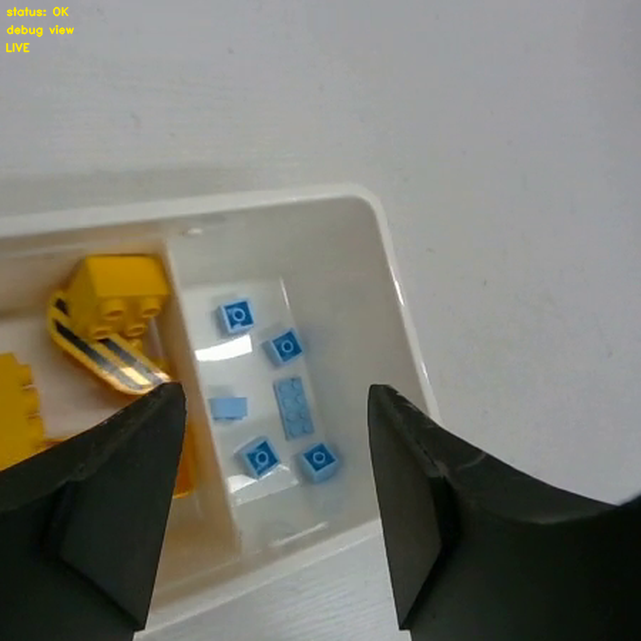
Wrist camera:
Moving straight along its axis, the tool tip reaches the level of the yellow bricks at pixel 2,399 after thirty-six millimetres.
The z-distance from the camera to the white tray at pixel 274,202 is two hundred twenty-five millimetres.
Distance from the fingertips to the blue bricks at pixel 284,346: one hundred fifty-eight millimetres.
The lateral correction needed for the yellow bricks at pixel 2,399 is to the left.
